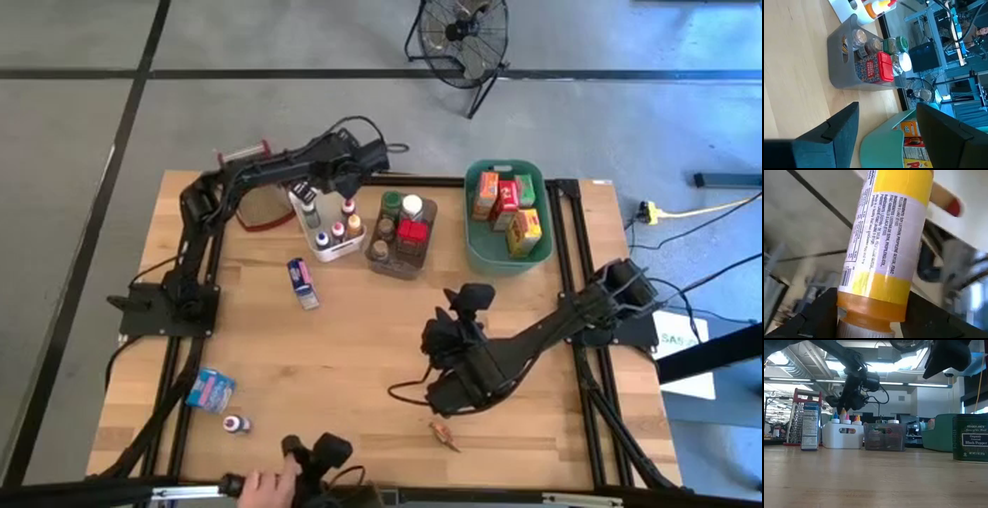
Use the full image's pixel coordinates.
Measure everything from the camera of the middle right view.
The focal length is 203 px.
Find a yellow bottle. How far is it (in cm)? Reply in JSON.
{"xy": [887, 234], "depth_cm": 8.4}
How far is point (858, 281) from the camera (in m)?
0.084
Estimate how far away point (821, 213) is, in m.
1.840
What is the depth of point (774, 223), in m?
2.370
